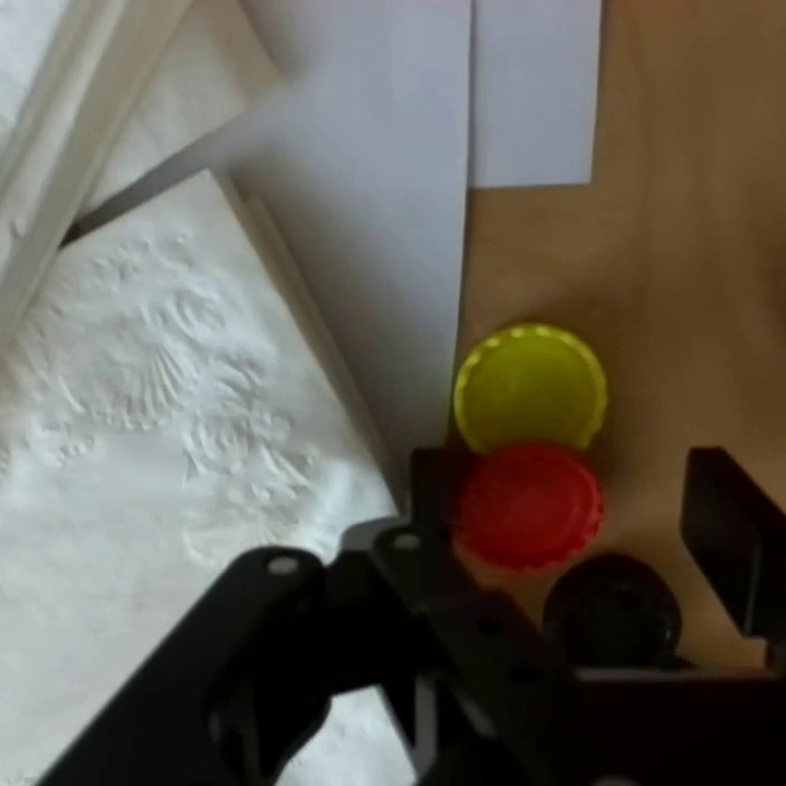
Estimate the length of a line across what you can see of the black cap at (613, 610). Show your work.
Real span ≈ 3.0 cm
Edge pixels: (543, 610), (679, 610)
Span in pixels = 679 - 543 = 136 px
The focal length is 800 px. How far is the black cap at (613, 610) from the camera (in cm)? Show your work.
Depth = focal length * real span / span in pixels = 800 * 3.0 / 136 = 17.6 cm
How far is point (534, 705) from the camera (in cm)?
8.2
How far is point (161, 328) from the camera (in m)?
0.149
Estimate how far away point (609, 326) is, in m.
0.164
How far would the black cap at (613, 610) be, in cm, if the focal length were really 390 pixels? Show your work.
Depth = focal length * real span / span in pixels = 390 * 3.0 / 136 = 8.6 cm
